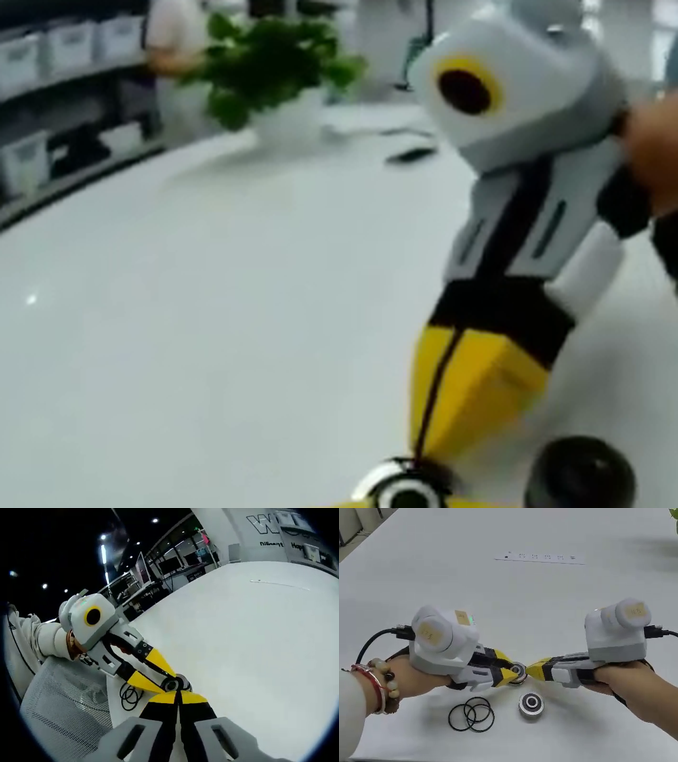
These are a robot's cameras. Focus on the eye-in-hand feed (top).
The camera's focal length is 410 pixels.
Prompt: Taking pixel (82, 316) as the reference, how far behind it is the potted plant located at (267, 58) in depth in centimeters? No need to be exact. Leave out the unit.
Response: 37

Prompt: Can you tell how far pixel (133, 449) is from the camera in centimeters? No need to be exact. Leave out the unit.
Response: 17

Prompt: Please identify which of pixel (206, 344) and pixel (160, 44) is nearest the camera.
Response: pixel (206, 344)

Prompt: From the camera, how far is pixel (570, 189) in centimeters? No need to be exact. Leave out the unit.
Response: 13

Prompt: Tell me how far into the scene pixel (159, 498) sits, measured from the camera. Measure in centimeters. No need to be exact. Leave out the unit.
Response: 14

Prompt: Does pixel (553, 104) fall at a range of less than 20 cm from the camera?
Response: Yes

